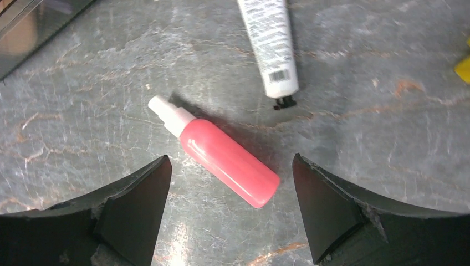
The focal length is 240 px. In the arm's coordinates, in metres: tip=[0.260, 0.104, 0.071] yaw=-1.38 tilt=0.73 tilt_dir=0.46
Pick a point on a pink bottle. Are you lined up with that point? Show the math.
Pink bottle: at (211, 147)
Spot straight below the gripper: (248, 139)
Error right in the picture ~ -0.024 m
Error up in the picture ~ -0.001 m
Picture right, in the arm's axes = (cos(yaw), sin(yaw)) = (cos(-1.38), sin(-1.38)) = (0.190, -0.982)
Picture up, in the arm's axes = (-sin(yaw), cos(yaw)) = (0.982, 0.190)
Move = error right * picture right + error up * picture up = -0.024 * (0.190, -0.982) + (-0.001) * (0.982, 0.190) = (-0.006, 0.023) m
Goal = tip + move = (0.260, 0.104) + (-0.006, 0.023) = (0.254, 0.127) m
Distance to move = sqrt((-0.006)**2 + 0.023**2) = 0.024 m
Lined up (within 0.02 m)? 0.024 >= 0.02, so no
